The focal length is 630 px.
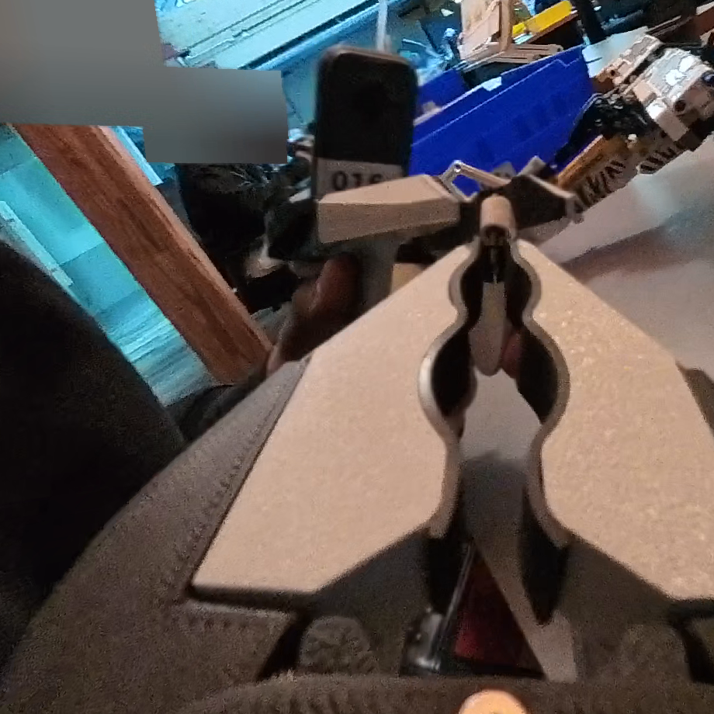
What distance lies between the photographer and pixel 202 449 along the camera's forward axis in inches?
3.46

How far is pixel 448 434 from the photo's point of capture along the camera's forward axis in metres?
0.083

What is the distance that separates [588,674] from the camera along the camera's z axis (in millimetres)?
159

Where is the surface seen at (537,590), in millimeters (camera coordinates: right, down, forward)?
(23, 29, 78)

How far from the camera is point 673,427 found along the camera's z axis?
7.7cm

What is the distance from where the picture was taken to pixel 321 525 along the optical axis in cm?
7.5

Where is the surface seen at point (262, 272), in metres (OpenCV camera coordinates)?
(-0.335, -0.345, 2.621)

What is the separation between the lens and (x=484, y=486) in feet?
0.860

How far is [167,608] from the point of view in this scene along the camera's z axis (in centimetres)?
7.1

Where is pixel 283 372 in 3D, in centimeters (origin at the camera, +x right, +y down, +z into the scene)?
(-0.9, 0.2, 9.9)

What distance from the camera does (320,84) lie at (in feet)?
0.898

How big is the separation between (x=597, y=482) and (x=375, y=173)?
0.240m

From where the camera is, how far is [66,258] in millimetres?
5354
